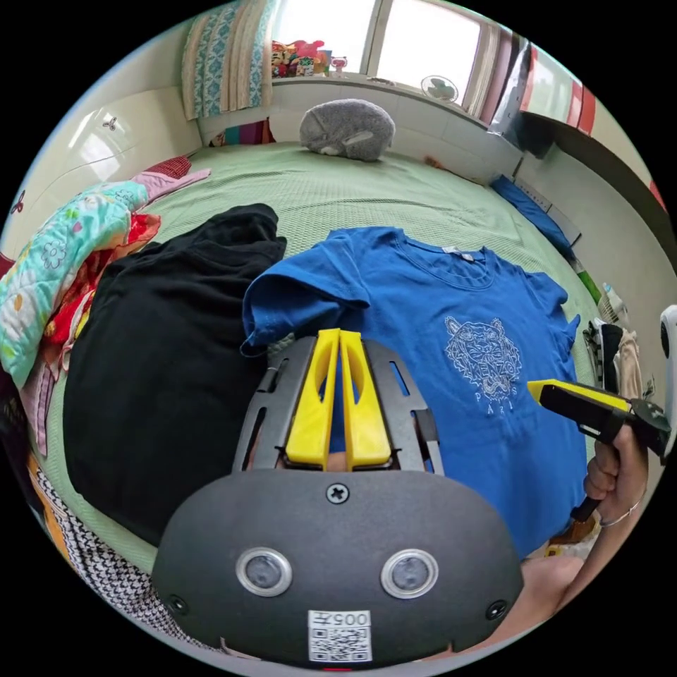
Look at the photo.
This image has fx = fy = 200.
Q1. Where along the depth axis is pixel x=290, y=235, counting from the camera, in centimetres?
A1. Somewhere near 25.3 centimetres.

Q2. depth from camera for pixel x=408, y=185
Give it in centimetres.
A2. It's about 49.3 centimetres away.

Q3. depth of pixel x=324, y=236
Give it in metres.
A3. Close to 0.260 metres.

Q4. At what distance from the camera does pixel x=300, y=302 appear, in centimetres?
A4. 15.1 centimetres from the camera.

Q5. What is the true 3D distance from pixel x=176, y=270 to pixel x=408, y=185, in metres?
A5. roughly 0.670 metres

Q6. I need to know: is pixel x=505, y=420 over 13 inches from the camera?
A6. no

